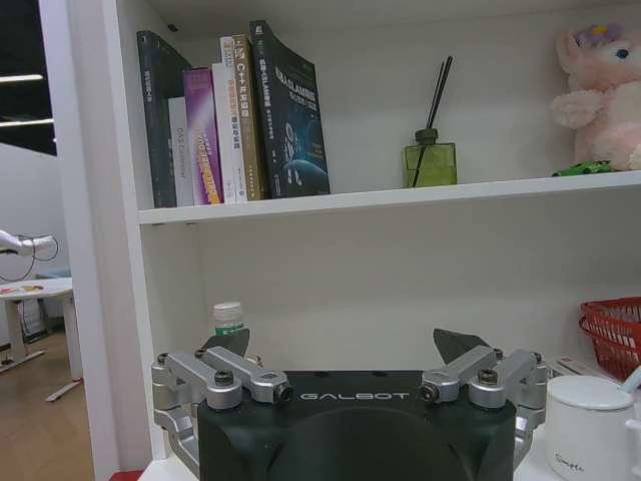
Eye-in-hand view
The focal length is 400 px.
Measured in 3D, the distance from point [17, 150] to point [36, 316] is 181cm.
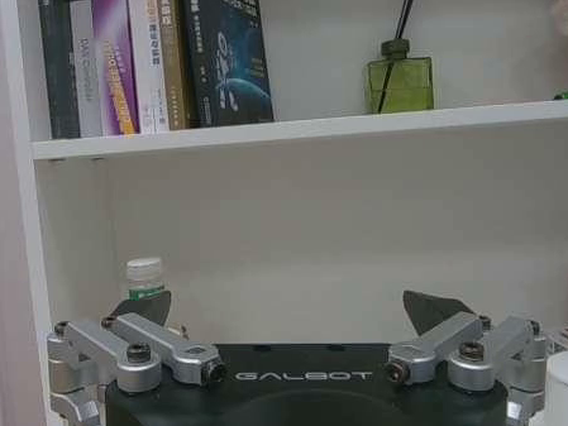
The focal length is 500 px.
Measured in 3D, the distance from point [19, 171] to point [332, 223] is 44cm.
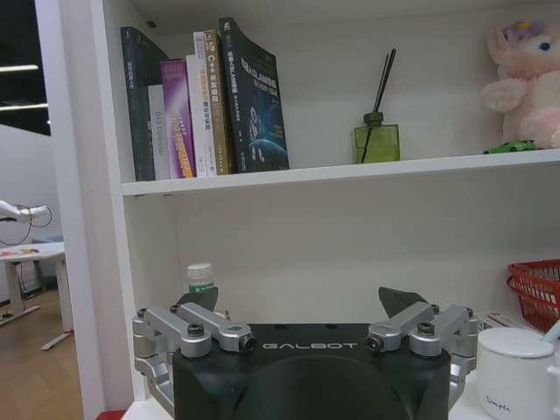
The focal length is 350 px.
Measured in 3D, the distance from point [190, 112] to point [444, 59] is 55cm.
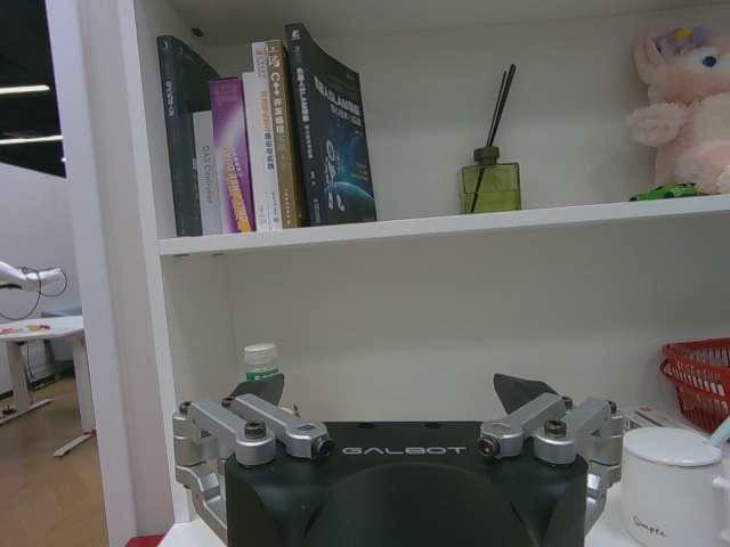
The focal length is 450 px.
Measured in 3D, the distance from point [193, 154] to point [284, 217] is 15cm.
